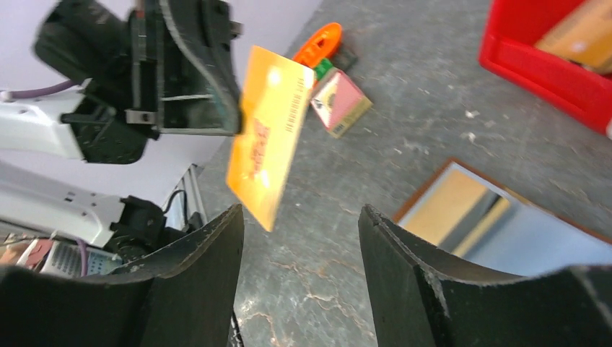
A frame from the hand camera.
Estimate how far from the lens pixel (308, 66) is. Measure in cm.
It's about 51.3 centimeters away.
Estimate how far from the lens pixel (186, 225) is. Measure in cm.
It's about 60.4 centimeters away.
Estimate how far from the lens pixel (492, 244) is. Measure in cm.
It's about 21.4 centimeters away.
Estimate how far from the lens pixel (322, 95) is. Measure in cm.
It's about 45.2 centimeters away.
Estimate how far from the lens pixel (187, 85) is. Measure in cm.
It's about 22.1 centimeters away.
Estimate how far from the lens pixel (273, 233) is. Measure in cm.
It's about 42.4 centimeters away.
